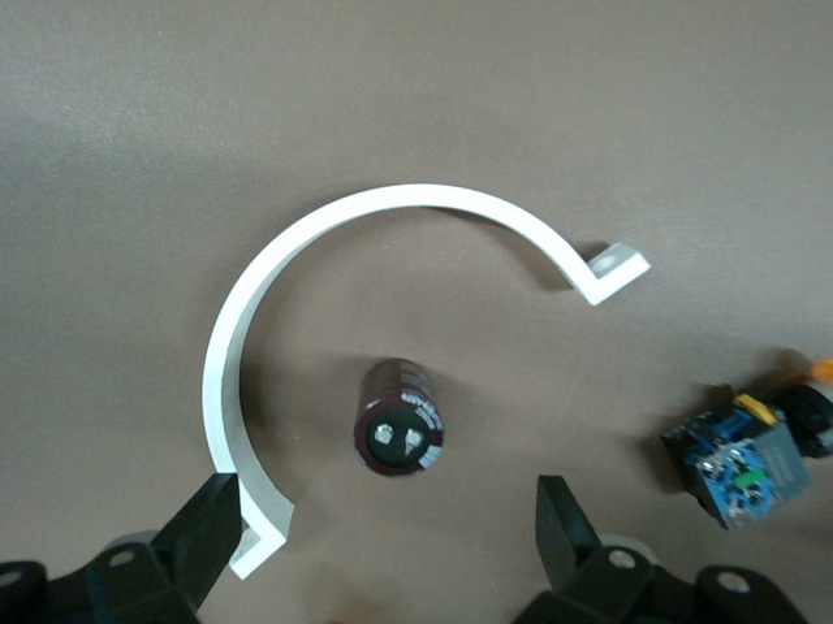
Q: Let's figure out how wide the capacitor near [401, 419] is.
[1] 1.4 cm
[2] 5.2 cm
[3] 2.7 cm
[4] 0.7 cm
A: [3] 2.7 cm
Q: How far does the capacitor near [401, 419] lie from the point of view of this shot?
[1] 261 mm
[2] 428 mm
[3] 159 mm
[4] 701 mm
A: [3] 159 mm
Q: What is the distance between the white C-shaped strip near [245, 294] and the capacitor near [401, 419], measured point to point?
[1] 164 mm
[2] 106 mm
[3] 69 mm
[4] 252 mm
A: [3] 69 mm
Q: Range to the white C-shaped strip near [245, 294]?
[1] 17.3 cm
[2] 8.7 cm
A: [1] 17.3 cm
